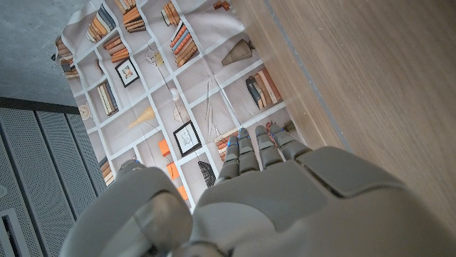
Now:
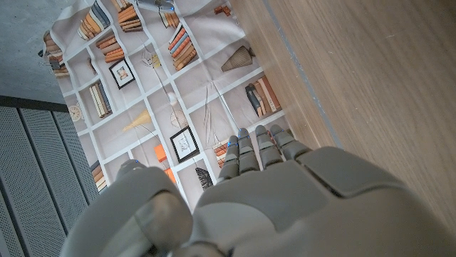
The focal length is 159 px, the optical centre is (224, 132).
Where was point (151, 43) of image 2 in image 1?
[154, 41]
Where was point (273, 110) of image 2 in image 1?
[274, 101]
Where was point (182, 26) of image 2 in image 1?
[182, 23]
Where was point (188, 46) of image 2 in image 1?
[189, 42]
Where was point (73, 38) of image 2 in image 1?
[82, 41]
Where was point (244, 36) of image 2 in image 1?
[244, 29]
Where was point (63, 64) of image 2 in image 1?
[74, 66]
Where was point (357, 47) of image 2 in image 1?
[342, 18]
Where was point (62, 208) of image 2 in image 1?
[75, 205]
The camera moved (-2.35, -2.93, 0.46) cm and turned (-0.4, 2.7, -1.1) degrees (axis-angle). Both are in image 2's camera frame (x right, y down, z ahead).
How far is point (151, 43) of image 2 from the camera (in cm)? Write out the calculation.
Same point in image 1: (154, 41)
Lens distortion: small, but non-square pixels can throw off triangulation
Depth by eye: about 68.8 cm
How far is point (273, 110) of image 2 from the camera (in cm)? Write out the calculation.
Same point in image 1: (274, 101)
Lens distortion: small
Corrected for the turn = (274, 101) rotated by (0.4, -2.7, 1.1) degrees = (267, 101)
Parallax in y = 101 - 110 = -9 px, too small to triangulate
Depth by eye: about 58.6 cm
